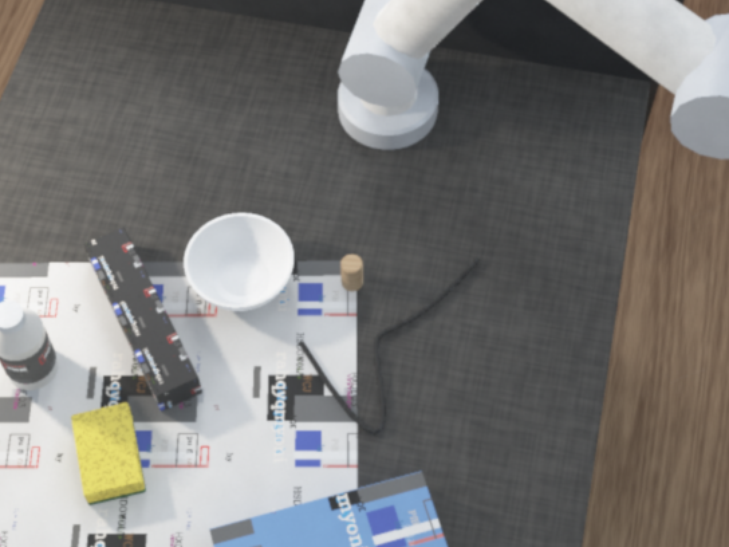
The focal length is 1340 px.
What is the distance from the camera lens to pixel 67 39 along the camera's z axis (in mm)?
1618

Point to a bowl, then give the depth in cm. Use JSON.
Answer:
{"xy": [239, 262], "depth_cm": 145.3}

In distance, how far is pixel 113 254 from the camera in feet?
4.659

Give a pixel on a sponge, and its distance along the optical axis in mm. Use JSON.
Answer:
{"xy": [107, 453], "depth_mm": 1317}

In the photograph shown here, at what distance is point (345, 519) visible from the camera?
127.6cm

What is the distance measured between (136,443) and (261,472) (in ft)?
0.422

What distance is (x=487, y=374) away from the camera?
1.390m

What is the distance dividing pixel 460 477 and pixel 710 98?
1.445 ft

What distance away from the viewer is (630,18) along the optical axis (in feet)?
3.935

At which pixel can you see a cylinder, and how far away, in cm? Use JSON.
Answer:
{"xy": [351, 272], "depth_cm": 140.5}

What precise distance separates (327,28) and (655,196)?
86.4 cm

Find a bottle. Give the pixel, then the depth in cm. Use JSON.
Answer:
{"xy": [23, 346], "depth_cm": 131.0}

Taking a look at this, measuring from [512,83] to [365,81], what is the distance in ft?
0.717

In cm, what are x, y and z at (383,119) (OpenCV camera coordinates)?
(2.2, -17.2, 151.2)

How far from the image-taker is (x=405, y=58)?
141.3 centimetres

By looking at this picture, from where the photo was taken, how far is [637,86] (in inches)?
62.16

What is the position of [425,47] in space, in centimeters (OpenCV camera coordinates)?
(6.3, -23.5, 140.5)

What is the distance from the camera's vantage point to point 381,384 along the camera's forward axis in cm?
137.7
